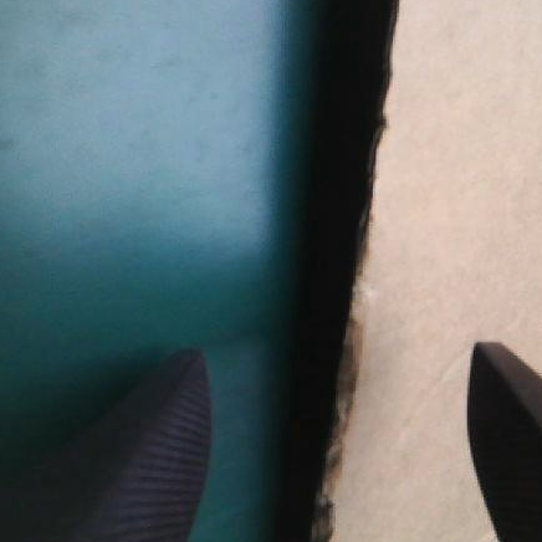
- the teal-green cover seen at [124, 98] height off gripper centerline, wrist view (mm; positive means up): 56
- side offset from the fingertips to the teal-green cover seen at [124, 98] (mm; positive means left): 37
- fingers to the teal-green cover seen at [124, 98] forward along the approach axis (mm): 5
